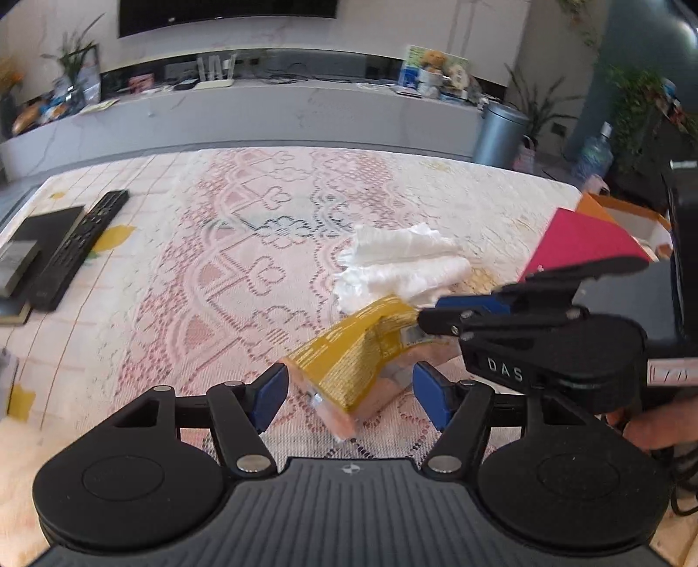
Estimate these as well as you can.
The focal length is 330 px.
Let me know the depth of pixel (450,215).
16.5 inches
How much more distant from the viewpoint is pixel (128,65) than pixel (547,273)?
39.0 inches
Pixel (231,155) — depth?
18.5 inches
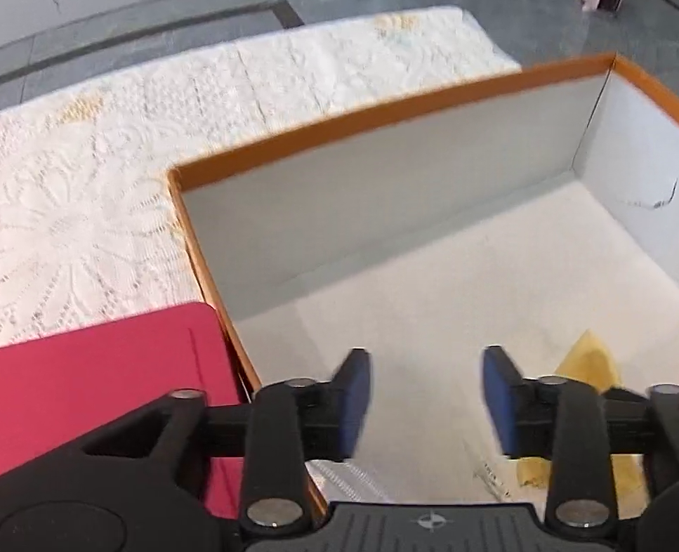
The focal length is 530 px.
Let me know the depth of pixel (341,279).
12.0 inches
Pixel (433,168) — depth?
11.4 inches
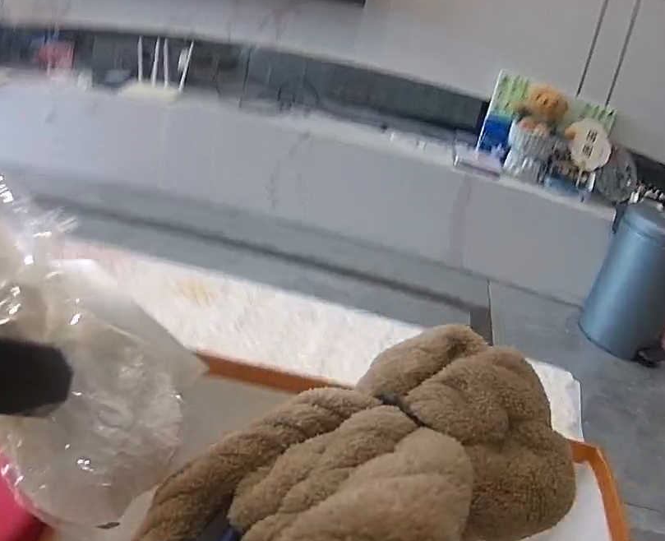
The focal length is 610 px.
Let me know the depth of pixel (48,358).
5.8 inches
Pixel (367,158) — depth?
67.6 inches
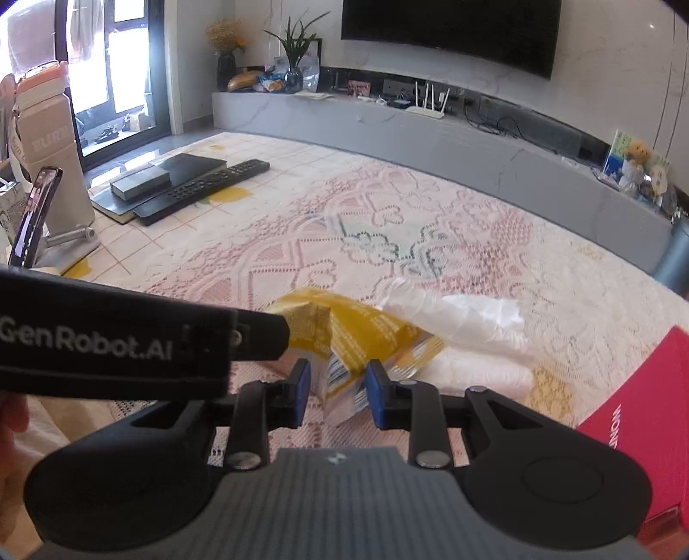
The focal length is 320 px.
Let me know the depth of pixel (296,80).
67.6 inches
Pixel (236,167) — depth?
17.7 inches
